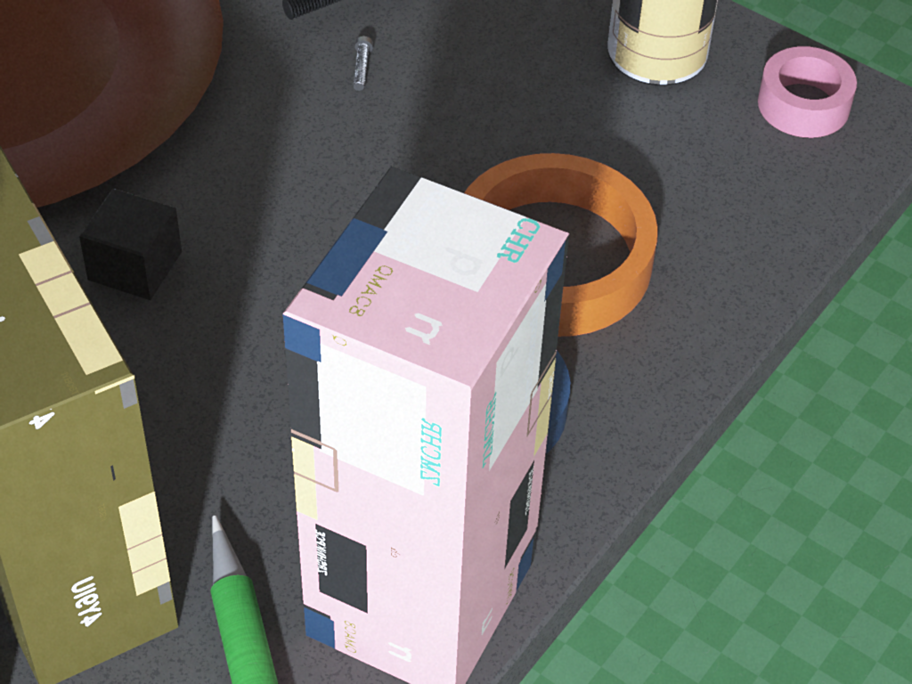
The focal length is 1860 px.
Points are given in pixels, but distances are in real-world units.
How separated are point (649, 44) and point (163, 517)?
0.352 metres

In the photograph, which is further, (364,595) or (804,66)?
(804,66)

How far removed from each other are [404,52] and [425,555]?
0.389m

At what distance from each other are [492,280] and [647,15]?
0.363 m

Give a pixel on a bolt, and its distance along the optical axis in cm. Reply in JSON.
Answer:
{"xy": [362, 61], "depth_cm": 96.6}

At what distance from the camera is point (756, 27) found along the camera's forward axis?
1001 mm

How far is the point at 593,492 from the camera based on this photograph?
0.808m

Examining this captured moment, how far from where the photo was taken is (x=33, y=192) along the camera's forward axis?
892 mm

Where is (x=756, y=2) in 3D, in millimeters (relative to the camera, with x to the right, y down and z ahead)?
(392, -443, 2424)

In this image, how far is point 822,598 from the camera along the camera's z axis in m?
1.857

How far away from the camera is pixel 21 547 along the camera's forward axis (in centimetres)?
66.6

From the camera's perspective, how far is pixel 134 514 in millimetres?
687

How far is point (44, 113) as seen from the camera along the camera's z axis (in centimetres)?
94.0

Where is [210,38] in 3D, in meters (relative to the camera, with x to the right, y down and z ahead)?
(-0.127, -0.157, 0.963)

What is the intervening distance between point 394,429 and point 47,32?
1.484ft

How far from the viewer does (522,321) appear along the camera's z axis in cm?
61.0

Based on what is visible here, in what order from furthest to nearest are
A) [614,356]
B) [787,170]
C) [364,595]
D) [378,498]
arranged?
[787,170]
[614,356]
[364,595]
[378,498]

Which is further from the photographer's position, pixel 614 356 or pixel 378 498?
pixel 614 356
